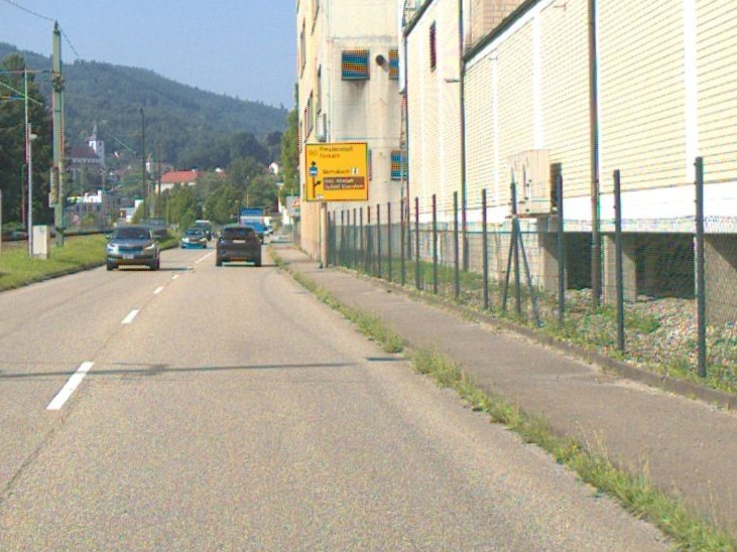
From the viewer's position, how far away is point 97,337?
2231cm

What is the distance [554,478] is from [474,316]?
49.8 feet

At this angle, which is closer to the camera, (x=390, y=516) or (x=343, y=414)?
(x=390, y=516)

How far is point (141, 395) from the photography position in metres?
15.1

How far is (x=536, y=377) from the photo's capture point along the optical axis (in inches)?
639

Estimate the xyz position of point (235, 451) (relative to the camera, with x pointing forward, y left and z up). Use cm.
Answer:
(1128, 93, -116)

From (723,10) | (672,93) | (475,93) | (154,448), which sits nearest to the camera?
(154,448)

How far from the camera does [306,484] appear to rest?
9.86 m

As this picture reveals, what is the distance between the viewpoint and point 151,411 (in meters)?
13.8

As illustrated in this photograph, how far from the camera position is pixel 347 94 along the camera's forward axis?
63156 mm

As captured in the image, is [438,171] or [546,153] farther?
[438,171]

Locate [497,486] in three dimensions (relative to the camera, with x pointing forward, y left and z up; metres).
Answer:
(10.02, -0.77, -1.21)

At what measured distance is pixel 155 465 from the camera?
10613 mm

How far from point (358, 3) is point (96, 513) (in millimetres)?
55583

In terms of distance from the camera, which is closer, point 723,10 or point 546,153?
point 723,10

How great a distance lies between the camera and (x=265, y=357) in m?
19.5

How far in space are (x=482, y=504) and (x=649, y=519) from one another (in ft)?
3.17

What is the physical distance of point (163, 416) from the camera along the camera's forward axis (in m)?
13.4

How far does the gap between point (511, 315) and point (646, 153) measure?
3246 mm

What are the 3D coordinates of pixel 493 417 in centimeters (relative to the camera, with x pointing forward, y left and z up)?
(1336, -100, -109)

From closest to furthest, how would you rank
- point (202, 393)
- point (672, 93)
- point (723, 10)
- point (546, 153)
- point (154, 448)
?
point (154, 448)
point (202, 393)
point (723, 10)
point (672, 93)
point (546, 153)

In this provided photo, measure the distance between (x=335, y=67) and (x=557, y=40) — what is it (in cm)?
3729

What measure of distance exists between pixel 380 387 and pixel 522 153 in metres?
11.5
